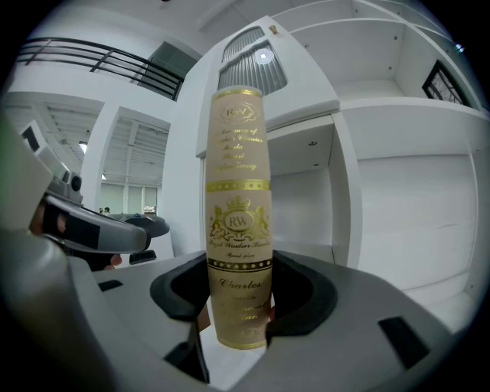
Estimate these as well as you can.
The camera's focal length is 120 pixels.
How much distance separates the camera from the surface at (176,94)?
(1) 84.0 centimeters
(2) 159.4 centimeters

2

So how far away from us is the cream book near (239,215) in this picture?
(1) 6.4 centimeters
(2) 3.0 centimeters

1

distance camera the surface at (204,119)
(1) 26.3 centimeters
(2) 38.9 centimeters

1

